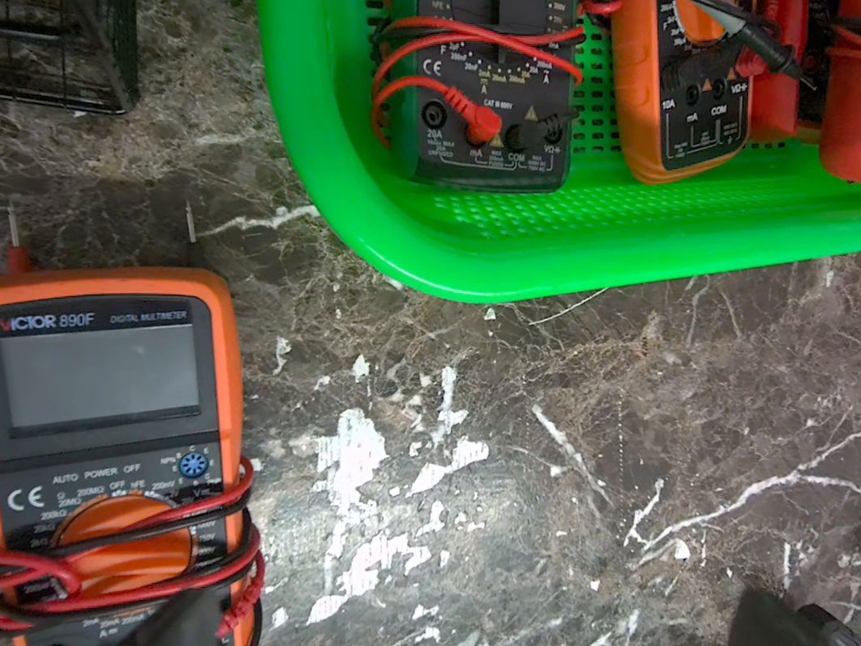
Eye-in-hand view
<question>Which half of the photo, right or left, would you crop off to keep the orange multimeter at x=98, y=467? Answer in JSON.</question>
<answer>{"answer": "right"}</answer>
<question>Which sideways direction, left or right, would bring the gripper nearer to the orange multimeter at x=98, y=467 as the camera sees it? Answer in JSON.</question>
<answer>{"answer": "left"}</answer>
